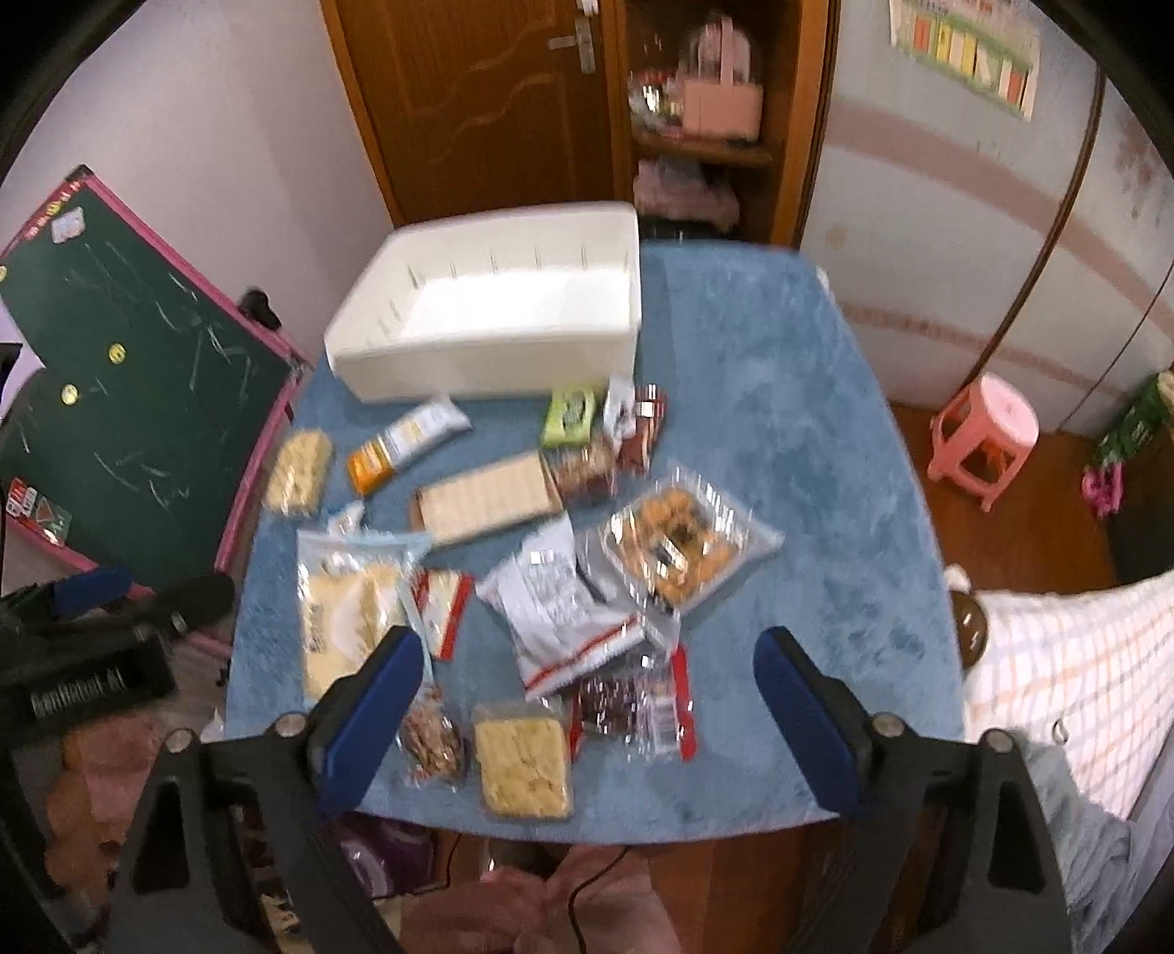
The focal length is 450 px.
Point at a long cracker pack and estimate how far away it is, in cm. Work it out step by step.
Position in the image: (483, 500)
Opposite edges: (418, 519), (552, 481)
Apparent span = sqrt((552 - 418)**2 + (519 - 481)**2) = 139 px
True span ~ 12.4 cm
Distance = focal length * true span / apparent span = 450 * 12.4 / 139 = 40.1 cm
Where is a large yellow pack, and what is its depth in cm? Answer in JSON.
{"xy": [344, 609], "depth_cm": 31.5}
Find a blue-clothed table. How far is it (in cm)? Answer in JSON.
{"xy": [771, 410], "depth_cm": 46.1}
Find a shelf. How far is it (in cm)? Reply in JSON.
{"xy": [707, 150], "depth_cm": 74.6}
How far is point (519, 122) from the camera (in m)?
1.06
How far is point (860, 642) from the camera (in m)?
0.34
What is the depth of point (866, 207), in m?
0.68
